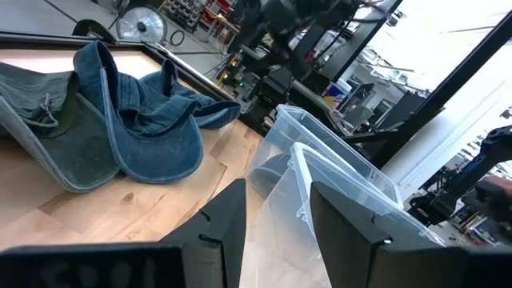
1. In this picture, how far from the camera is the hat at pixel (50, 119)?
17.4 cm
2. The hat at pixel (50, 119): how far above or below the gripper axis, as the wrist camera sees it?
up 1.3 cm
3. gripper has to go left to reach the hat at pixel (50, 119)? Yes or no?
yes
